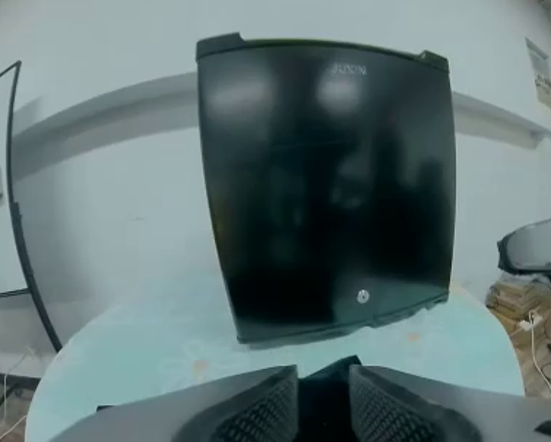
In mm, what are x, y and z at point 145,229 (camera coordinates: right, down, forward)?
(-561, 22, 925)

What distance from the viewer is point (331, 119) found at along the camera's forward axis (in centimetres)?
28.2

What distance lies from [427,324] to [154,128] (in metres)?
1.123

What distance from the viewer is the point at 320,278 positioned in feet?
1.007

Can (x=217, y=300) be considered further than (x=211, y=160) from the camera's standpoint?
Yes

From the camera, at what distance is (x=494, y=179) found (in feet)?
3.236

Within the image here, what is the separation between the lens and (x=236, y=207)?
11.77 inches

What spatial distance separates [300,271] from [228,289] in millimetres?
107

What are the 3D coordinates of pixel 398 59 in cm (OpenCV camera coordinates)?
(17.2, -25.8, 27.3)

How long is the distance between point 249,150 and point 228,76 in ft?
0.343

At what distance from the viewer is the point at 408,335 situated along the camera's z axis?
28.3cm

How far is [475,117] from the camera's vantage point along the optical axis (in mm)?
931

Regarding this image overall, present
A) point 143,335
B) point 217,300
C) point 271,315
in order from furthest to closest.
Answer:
point 217,300, point 143,335, point 271,315

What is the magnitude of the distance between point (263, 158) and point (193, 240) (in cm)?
74.3

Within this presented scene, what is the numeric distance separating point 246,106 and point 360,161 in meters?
0.168

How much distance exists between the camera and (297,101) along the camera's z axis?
281 millimetres

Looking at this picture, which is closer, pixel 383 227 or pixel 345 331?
pixel 383 227

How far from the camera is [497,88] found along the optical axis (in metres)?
0.787

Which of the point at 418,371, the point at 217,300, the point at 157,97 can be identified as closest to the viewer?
the point at 418,371

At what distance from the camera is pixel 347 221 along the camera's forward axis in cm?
29.9

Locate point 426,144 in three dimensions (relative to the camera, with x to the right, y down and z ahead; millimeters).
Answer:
(227, -130, 291)

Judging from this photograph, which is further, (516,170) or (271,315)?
(516,170)

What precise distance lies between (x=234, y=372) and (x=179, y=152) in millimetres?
854
